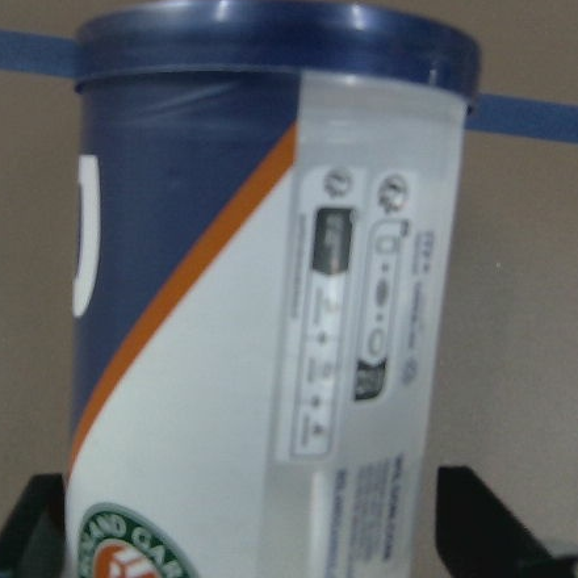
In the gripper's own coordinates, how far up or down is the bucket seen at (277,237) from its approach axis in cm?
6.9 cm up

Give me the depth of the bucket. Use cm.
About 9.0 cm

